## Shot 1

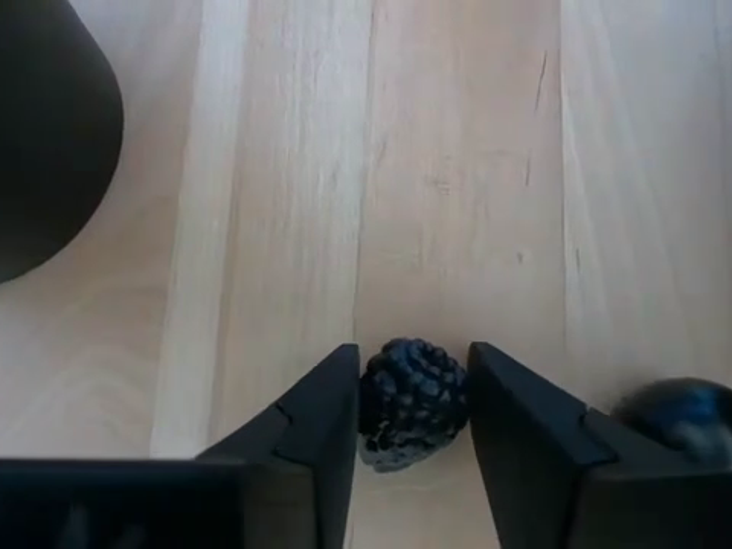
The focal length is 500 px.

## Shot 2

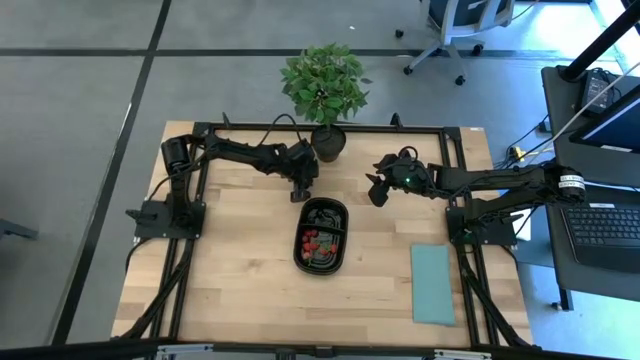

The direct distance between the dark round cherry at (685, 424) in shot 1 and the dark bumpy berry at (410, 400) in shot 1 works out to 0.047 m.
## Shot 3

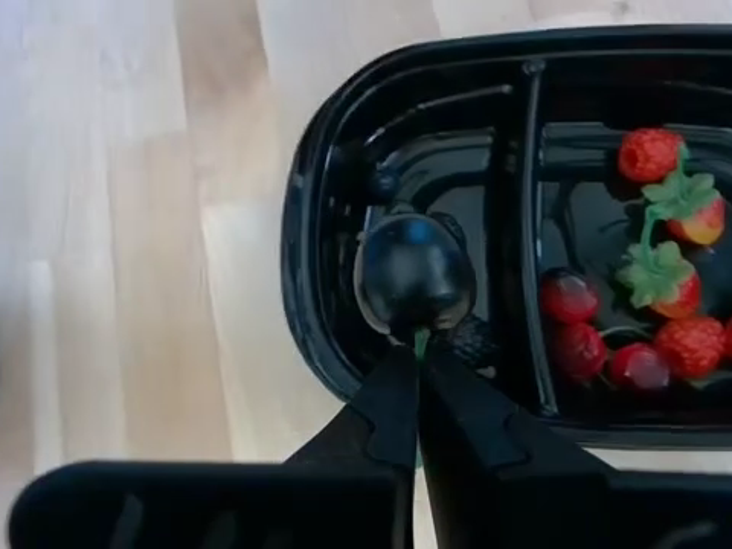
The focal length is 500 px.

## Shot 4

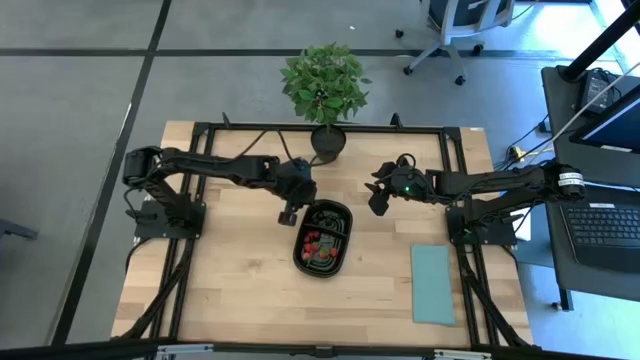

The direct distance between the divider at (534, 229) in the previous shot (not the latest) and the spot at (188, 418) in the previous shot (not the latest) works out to 0.169 m.
